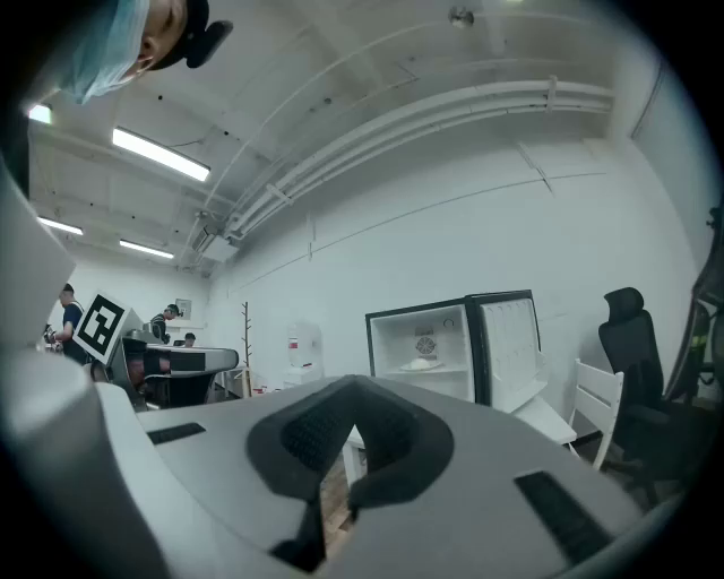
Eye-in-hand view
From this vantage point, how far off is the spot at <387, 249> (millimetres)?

Around 1485 millimetres

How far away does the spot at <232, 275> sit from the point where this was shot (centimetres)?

Around 318 centimetres

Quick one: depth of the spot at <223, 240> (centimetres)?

Around 248 centimetres

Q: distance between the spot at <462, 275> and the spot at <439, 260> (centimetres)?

Around 21 centimetres

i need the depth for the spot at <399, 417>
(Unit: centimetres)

Around 7 centimetres

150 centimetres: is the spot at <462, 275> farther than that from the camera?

No

